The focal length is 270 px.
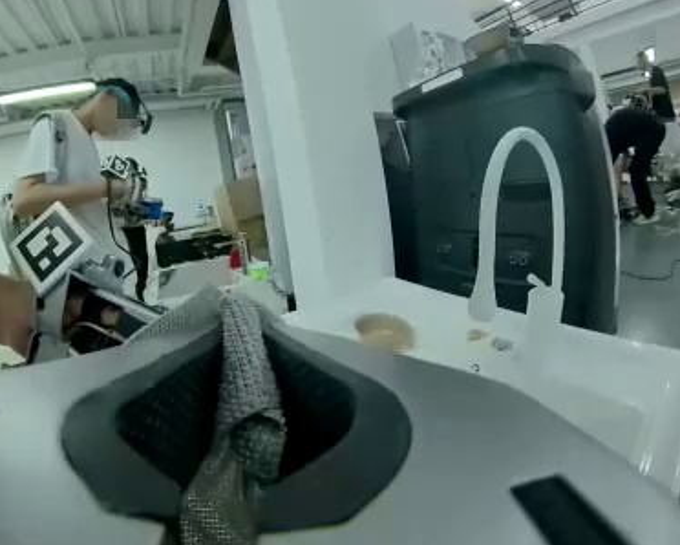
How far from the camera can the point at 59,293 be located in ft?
0.490

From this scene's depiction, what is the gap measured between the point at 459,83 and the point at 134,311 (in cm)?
78.6

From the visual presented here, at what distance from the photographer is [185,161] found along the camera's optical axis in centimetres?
286.3

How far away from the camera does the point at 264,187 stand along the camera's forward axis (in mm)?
1565

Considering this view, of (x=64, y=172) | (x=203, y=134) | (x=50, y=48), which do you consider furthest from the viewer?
(x=203, y=134)

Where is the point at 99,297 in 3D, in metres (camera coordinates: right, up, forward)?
(-0.190, -0.034, 0.176)

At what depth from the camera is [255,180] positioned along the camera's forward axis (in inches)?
63.24

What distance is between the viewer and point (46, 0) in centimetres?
58.5

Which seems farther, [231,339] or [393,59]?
[393,59]

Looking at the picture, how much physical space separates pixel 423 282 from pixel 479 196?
35.5cm

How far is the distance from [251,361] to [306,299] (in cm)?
77.1

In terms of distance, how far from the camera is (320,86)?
61.0 cm

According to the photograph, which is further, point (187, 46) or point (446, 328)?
point (187, 46)

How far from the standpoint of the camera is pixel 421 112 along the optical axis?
29.94 inches

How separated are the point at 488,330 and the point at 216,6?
2524 millimetres

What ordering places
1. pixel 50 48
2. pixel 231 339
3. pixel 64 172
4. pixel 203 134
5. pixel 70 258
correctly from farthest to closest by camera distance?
pixel 203 134 → pixel 50 48 → pixel 64 172 → pixel 70 258 → pixel 231 339

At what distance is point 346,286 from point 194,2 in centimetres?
227.2

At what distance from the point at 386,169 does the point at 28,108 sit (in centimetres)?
432.7

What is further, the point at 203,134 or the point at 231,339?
the point at 203,134

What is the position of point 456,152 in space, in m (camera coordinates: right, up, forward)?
(0.333, 0.304, 0.729)

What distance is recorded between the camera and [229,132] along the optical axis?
2.142 meters

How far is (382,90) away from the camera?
179.2cm

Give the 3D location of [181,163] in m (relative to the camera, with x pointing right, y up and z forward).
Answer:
(-1.927, 1.302, 2.846)
